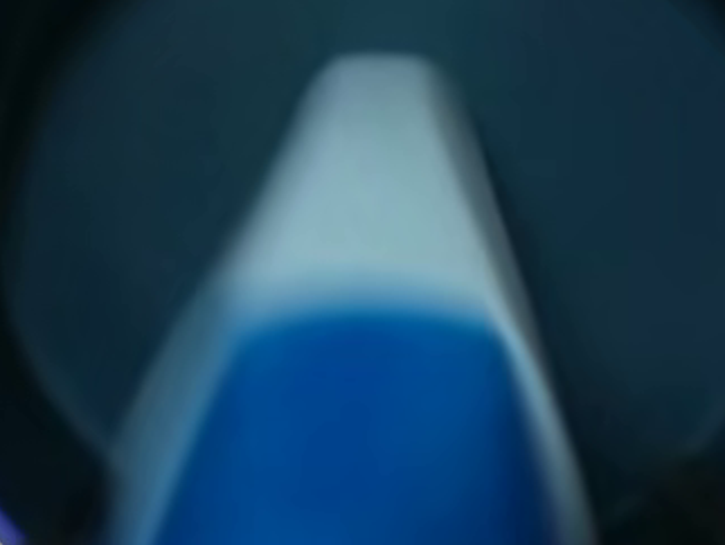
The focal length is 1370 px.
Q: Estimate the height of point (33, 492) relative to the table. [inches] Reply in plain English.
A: It's 1 inch up.
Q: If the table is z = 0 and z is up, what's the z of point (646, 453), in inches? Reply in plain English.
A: It's 0 inches up.
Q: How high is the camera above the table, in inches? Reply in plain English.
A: It's 9 inches up.
